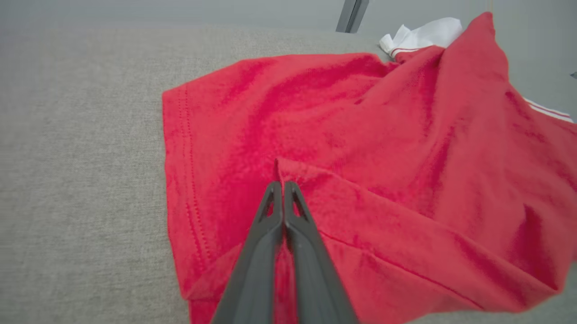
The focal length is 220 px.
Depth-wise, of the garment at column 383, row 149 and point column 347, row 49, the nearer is the garment at column 383, row 149.
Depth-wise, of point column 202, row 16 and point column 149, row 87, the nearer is point column 149, row 87.
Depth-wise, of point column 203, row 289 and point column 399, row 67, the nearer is point column 203, row 289.
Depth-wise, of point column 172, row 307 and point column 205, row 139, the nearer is point column 172, row 307.
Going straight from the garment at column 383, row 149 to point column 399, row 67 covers 0.100 m.
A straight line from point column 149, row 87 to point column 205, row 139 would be 0.083 m long.
